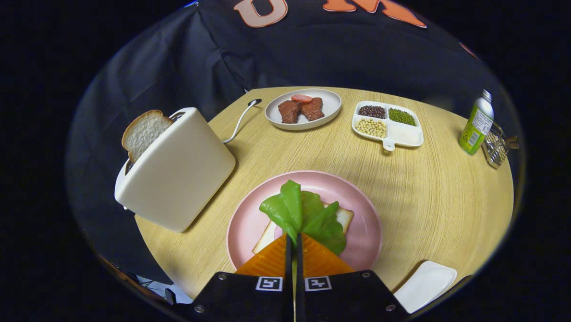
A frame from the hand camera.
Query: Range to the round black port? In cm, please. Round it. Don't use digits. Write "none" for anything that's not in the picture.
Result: none
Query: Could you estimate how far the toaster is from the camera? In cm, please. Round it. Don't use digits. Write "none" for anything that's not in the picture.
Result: Twenty-one centimetres
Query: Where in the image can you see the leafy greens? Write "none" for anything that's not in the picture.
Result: column 299, row 213
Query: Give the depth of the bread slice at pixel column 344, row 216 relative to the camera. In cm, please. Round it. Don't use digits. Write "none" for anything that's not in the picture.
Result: Eighteen centimetres
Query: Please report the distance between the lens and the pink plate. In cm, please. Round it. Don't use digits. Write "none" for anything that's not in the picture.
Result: Eighteen centimetres
